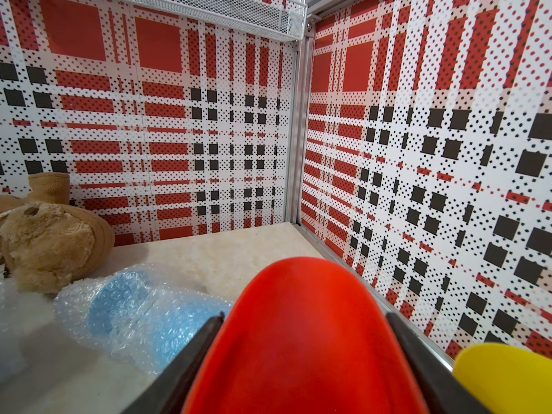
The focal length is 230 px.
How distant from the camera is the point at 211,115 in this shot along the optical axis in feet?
1.681

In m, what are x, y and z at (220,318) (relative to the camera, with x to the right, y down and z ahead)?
(-0.020, 0.038, 0.089)

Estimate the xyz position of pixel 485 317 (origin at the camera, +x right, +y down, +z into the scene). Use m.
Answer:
(0.263, 0.129, 0.266)

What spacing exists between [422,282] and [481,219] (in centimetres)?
12.8

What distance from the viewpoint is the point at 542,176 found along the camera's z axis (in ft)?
0.663

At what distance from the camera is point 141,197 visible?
0.518 m

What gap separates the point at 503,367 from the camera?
0.101 m

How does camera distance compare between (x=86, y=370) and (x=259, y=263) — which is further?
(x=259, y=263)

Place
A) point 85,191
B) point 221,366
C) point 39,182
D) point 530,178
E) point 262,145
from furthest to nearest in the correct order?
point 262,145, point 85,191, point 39,182, point 530,178, point 221,366

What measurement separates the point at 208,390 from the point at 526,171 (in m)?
0.323

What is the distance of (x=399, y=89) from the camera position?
0.331 metres

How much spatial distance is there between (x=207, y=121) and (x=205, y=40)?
14.0 cm

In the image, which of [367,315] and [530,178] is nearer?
[367,315]

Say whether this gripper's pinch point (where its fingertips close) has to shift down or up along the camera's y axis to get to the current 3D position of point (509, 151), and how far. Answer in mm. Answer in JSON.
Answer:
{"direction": "up", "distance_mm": 105}

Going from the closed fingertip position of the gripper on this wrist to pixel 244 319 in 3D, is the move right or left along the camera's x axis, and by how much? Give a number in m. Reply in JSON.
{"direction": "left", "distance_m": 0.022}

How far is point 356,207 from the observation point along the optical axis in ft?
1.478

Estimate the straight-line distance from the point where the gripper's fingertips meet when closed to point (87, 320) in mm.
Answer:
266

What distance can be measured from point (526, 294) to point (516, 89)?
205mm

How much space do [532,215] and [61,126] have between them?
2.215 ft

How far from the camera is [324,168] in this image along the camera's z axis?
20.82 inches

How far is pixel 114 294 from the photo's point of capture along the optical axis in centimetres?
27.0

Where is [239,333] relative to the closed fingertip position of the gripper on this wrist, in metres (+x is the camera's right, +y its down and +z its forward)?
(-0.023, -0.007, -0.010)

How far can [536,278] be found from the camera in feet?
0.710

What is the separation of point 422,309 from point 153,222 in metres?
0.550

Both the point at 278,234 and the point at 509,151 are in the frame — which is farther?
the point at 278,234

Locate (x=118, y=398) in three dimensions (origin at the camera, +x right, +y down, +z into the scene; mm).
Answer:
(-150, 172, 242)

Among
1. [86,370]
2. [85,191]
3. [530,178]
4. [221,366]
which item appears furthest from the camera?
[85,191]
